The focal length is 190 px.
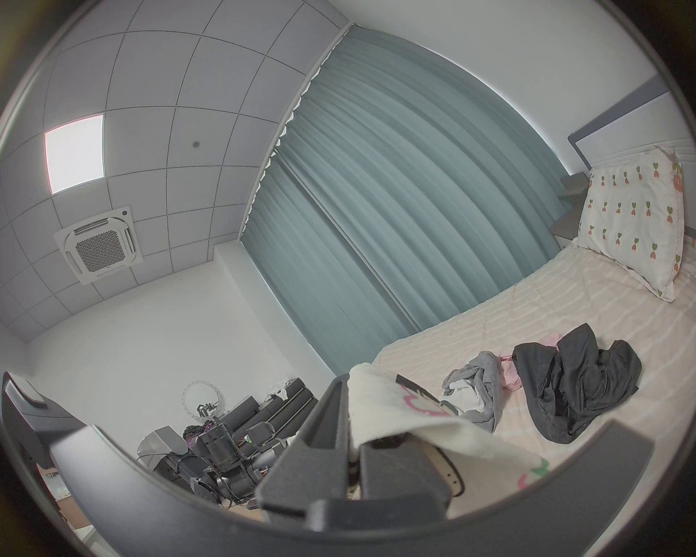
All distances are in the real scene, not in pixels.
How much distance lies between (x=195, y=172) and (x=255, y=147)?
0.72 metres

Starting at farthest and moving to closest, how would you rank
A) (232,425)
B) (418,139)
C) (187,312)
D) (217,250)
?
(217,250)
(187,312)
(232,425)
(418,139)

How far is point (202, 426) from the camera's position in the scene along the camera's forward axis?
1.50 m

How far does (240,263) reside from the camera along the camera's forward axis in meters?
2.74

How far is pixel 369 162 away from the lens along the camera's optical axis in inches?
54.59

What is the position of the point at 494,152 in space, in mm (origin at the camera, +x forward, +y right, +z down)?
(904, 985, -844)

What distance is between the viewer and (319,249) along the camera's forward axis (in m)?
1.98

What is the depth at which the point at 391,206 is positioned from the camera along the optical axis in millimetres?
1421

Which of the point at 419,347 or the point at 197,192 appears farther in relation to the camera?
the point at 197,192

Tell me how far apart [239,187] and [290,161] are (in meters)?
0.82

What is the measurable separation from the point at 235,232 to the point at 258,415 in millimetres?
2679

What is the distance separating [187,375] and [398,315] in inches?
105.20

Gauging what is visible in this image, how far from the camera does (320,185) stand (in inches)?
67.78

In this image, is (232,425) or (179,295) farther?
(179,295)

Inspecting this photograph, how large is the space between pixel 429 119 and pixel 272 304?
2.86 metres

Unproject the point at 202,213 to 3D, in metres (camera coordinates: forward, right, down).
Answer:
(1.956, -1.864, -0.826)

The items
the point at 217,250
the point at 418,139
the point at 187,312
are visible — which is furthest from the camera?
the point at 217,250

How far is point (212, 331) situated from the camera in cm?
223.1

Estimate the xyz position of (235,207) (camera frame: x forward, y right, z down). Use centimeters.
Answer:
(231.2, -159.6, -99.8)

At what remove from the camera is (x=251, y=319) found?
2.54m

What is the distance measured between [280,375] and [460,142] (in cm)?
323.4

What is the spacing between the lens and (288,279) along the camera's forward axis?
2.48m
